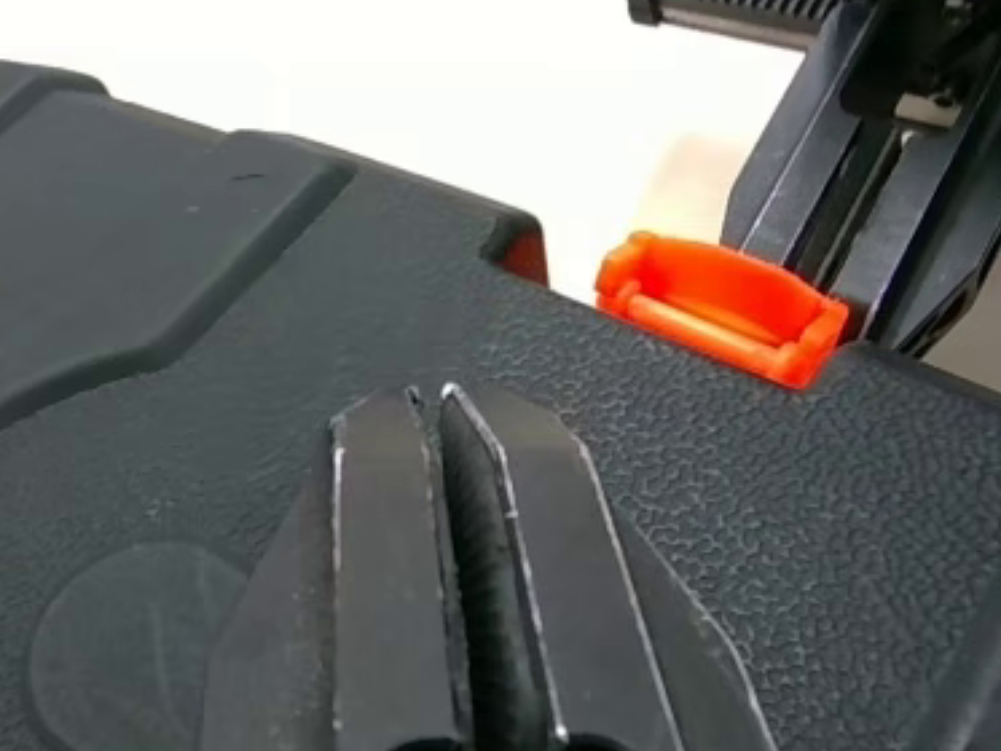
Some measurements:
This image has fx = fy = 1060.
| est. length of the latch seen at (723, 304) | 0.03 m |
| the textured lid seen at (57, 634) z distance from camera | 0.11 m |
| 3D distance between the textured lid seen at (57, 634) and the latch seen at (723, 304) | 0.09 m |
| camera depth of the latch seen at (723, 304) | 0.13 m |
